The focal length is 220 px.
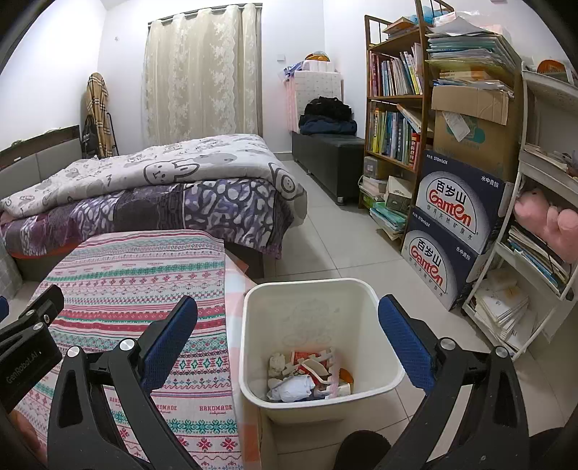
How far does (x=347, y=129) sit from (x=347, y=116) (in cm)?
15.8

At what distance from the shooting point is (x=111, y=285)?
0.361m

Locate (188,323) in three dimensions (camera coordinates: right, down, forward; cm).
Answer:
(-4.9, 4.2, 9.4)

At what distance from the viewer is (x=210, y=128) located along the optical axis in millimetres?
2299

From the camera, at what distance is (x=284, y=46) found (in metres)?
1.902

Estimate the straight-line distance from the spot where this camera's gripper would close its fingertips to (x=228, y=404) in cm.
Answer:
19.4

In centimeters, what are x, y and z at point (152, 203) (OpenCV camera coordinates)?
(-42.1, -10.2, 58.7)

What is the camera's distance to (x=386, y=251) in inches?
37.32

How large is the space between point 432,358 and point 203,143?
156.5cm

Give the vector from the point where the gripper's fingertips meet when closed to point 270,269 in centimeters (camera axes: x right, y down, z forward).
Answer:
(-7.4, 9.1, 72.3)

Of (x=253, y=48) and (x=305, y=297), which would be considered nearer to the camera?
(x=305, y=297)

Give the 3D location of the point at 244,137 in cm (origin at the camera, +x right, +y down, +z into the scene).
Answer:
(-33.7, -73.7, 153.1)

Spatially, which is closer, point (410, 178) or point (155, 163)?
point (155, 163)

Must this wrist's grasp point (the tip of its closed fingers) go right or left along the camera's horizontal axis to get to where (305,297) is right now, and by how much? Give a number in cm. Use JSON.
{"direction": "right", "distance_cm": 3.0}

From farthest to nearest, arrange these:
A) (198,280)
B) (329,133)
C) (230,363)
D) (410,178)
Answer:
(329,133), (410,178), (198,280), (230,363)

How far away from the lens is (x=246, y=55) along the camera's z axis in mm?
1889

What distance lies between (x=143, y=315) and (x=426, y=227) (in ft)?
2.925

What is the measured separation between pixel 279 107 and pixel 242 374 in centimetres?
264.3

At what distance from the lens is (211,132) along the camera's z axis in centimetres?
232.0

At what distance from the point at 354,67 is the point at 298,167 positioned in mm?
1190

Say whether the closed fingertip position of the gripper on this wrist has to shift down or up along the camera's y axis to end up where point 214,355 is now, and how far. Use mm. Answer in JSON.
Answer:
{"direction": "down", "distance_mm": 127}

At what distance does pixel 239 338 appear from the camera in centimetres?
29.2

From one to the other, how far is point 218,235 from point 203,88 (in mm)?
2354

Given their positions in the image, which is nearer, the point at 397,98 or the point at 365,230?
the point at 397,98

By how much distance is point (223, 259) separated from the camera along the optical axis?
1.543 feet

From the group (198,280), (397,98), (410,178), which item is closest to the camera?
(198,280)

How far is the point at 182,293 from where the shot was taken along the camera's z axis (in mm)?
364
